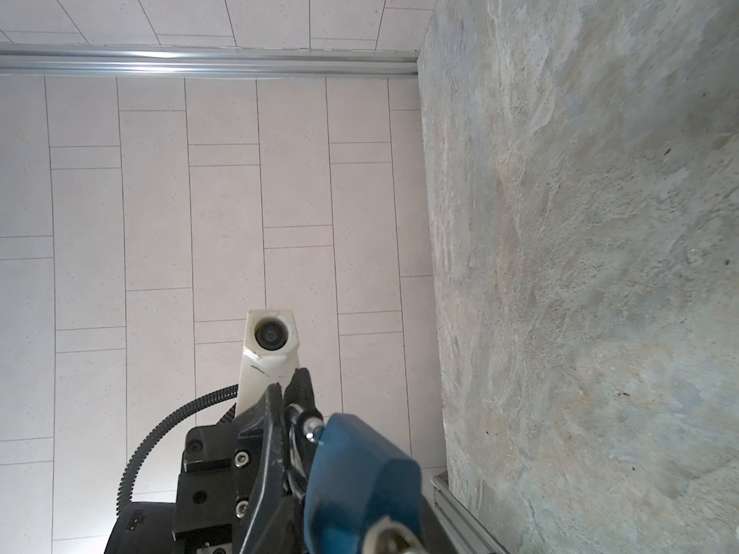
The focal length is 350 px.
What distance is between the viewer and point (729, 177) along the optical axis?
0.20 meters

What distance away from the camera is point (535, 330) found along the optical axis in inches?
13.48

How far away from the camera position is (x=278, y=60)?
686 millimetres

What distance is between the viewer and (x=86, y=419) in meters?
0.56

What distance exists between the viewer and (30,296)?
583mm

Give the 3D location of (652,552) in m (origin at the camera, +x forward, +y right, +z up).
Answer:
(0.222, 0.182, -0.167)

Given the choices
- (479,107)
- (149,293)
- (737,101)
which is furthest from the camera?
(149,293)

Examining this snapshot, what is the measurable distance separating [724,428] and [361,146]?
63.9cm

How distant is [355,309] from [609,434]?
44.9cm

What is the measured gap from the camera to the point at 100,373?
57.6 cm

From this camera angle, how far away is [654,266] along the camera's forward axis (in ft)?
0.76

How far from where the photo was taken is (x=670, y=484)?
0.21 metres

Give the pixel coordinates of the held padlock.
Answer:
(362, 492)

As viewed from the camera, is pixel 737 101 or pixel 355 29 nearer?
pixel 737 101

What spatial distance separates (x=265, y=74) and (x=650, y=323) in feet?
2.33

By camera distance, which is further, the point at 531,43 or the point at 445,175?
the point at 445,175

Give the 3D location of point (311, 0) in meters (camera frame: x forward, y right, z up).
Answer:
(0.603, -0.097, 0.408)

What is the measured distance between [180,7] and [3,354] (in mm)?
622

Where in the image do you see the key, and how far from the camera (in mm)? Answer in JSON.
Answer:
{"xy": [309, 419], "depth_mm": 123}
